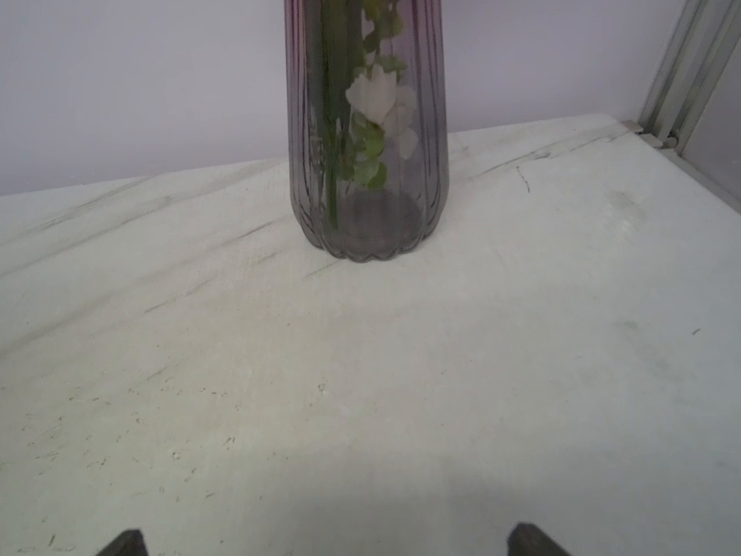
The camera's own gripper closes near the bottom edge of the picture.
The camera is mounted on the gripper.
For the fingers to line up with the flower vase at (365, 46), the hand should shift 18 mm to the right.
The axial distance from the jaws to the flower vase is 147 mm.
